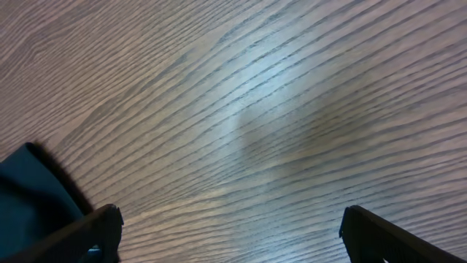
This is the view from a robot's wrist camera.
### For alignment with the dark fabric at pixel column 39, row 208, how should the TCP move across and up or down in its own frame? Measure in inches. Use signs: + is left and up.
[+9.1, -5.1]

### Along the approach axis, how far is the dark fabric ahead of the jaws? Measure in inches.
5.6

